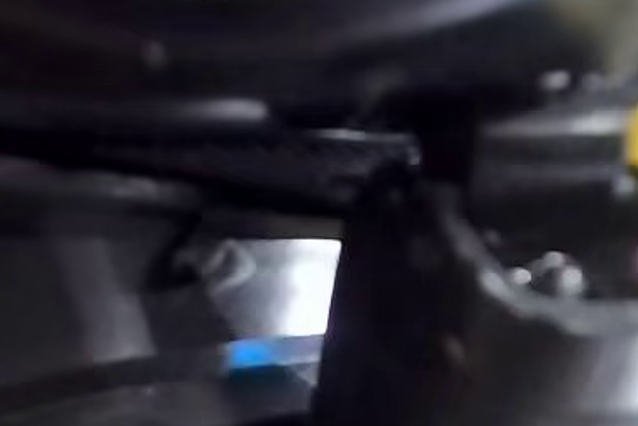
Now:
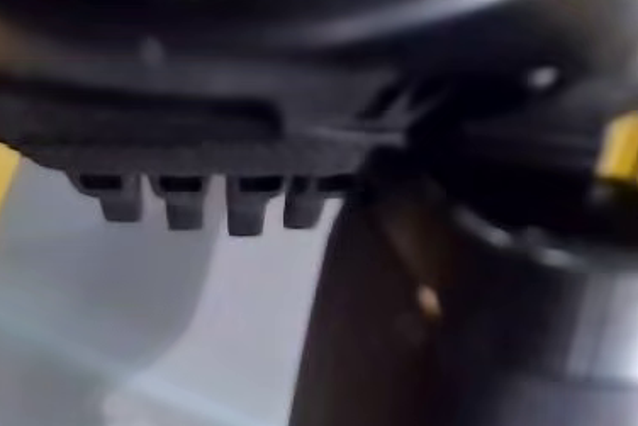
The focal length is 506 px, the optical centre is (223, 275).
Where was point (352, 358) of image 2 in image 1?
on the gripper
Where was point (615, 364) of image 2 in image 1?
moved
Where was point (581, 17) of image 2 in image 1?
on the gripper
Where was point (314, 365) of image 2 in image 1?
on the gripper
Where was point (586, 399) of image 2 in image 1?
moved
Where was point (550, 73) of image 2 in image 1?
on the gripper
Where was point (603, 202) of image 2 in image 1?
on the gripper
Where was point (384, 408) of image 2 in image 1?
on the gripper
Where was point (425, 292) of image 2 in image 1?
on the gripper
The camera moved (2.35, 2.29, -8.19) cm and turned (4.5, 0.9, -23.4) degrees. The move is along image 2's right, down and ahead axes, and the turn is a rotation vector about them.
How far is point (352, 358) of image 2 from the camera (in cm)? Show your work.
Same point in image 1: it moves with the camera, so can't triangulate
Depth by eye ≈ 6.1 cm
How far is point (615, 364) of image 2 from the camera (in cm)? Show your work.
Same point in image 1: it moved, so can't triangulate
Depth by eye ≈ 4.4 cm
